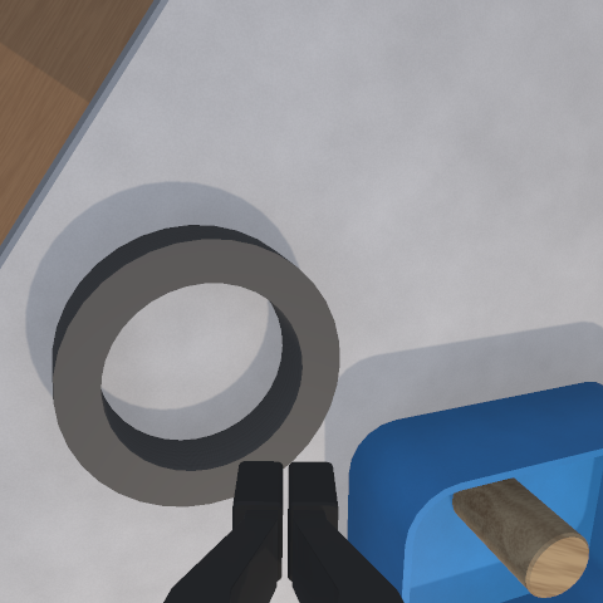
How much further along its pointing direction must the tool tip go to reach the level of the bin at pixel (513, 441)?

5.4 inches.

What distance separates the cylinder from the camera?

11.3 inches.

In gripper coordinates, how is the spot at pixel (280, 73) offset from the fingertips?

0.1 inches left / 3.9 inches up / 4.9 inches forward.

to reach the roll of tape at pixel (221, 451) do the jaws go right? True or false?

False.

